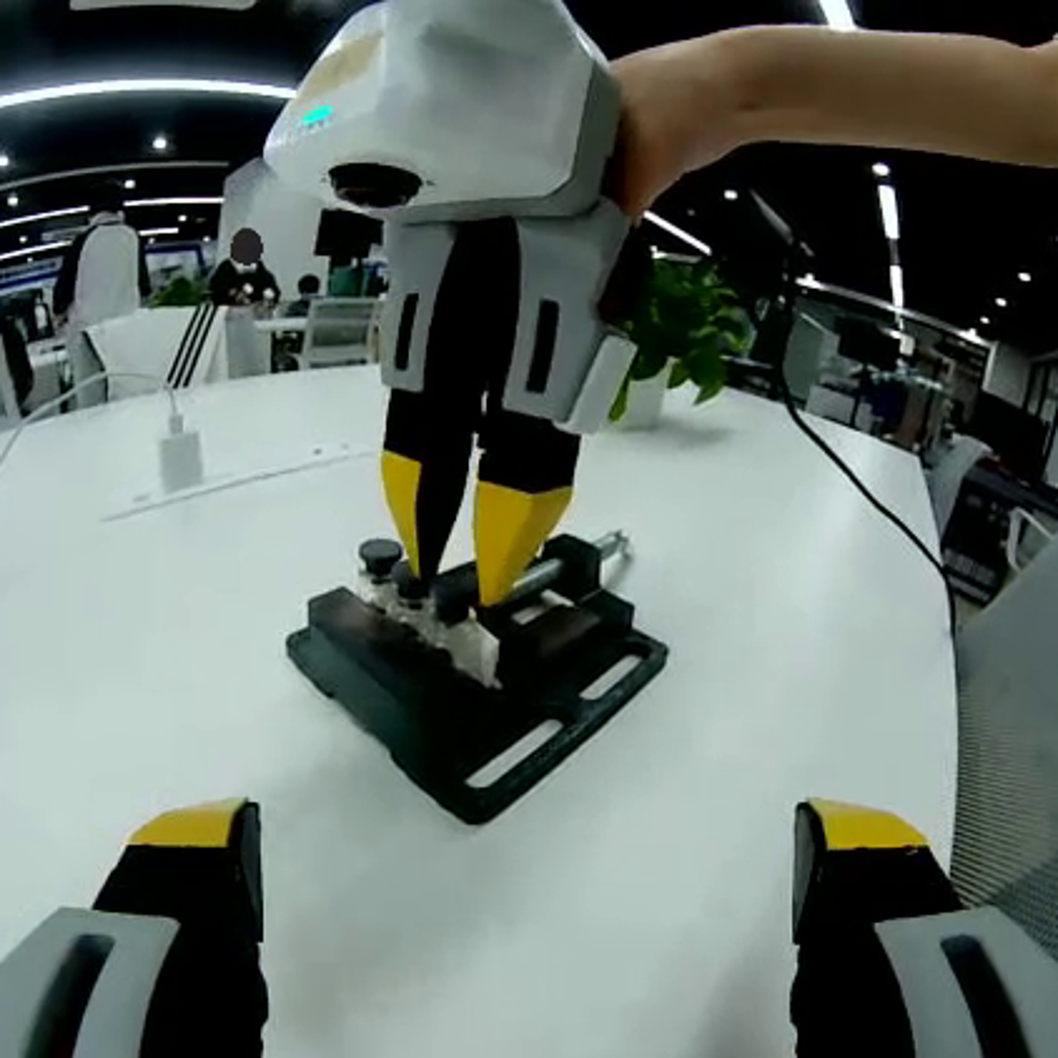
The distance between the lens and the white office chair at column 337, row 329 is 2816 millimeters.
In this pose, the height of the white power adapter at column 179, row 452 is 58 millimeters.
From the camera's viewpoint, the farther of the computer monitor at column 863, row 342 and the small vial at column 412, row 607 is the computer monitor.
